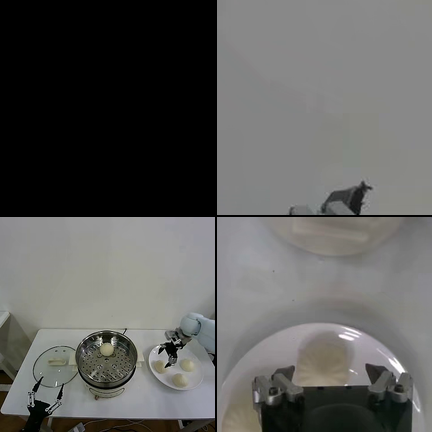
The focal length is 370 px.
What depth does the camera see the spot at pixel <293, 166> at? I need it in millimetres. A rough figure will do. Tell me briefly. Estimated at 718 mm.
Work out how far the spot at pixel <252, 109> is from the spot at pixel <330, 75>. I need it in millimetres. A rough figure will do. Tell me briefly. roughly 153 mm
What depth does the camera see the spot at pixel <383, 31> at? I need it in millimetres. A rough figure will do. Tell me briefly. Its depth is about 738 mm.
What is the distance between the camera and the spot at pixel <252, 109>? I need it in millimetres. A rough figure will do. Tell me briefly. Its depth is about 726 mm.
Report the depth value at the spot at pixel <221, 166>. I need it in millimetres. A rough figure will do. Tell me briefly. About 718 mm from the camera.
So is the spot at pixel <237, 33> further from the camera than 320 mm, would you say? Yes.
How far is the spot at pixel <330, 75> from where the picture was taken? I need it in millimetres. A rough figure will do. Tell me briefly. Roughly 732 mm.
